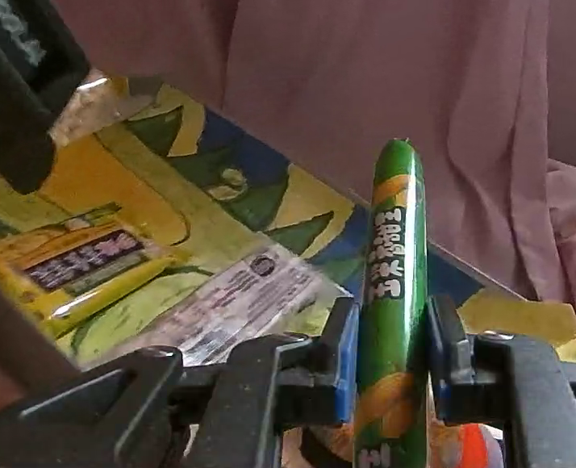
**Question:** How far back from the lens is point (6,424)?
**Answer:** 7.1cm

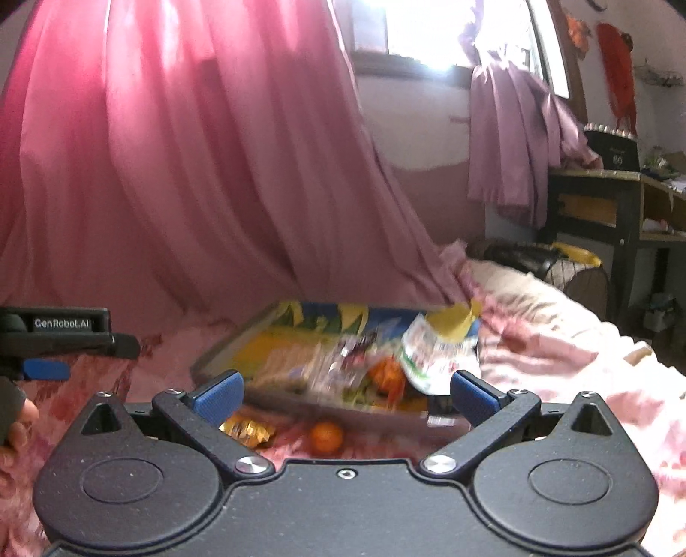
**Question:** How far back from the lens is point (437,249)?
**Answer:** 67.8cm

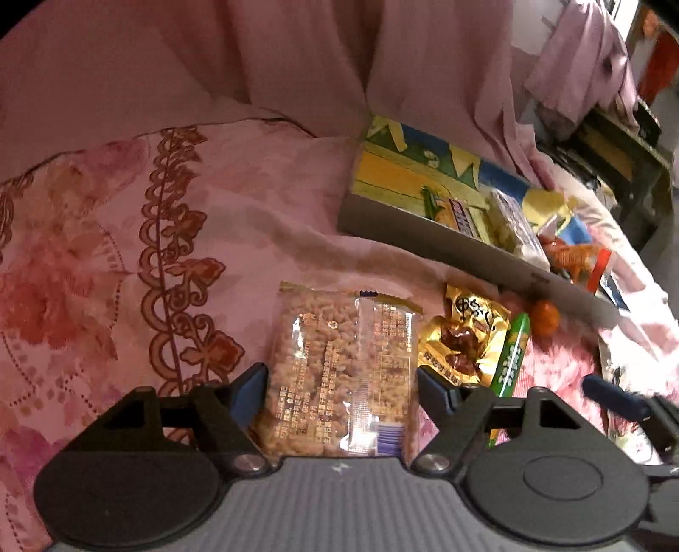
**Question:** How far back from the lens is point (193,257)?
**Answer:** 18.2cm

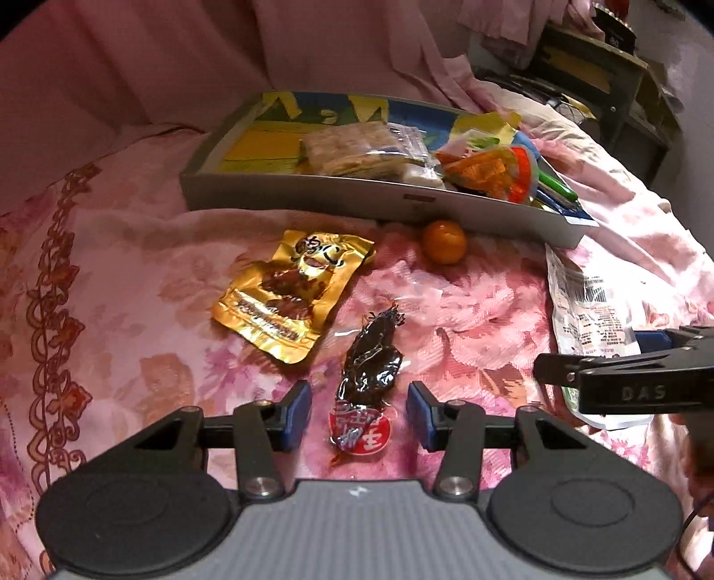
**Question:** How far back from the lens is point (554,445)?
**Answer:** 7.6cm

